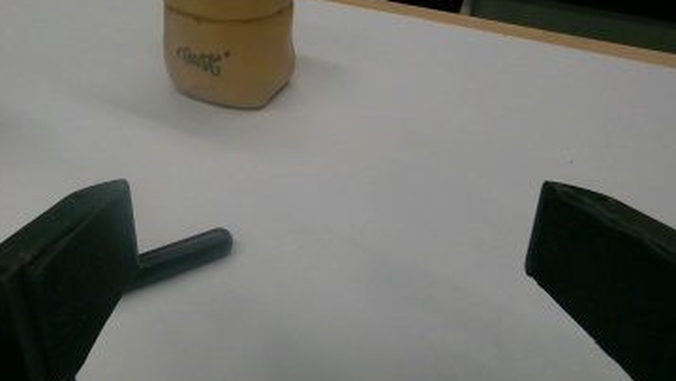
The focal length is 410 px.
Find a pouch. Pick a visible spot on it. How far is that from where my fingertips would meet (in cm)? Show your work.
Where the fingertips would meet: pixel (326, 201), depth: about 11.2 cm
Pouch: pixel (228, 32), depth: about 22.4 cm
Ahead = object depth - fingertip depth = 22.4 - 11.2 = 11.2 cm
Right of the fingertips: about -4.5 cm
Down from the fingertips: about -8.6 cm
Distance = sqrt(ahead^2 + right^2 + down^2) = sqrt(11.2^2 + (-4.5)^2 + (-8.6)^2) = 14.8 cm
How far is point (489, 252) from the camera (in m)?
0.174
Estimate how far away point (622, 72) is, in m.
0.305
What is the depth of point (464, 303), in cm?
15.6
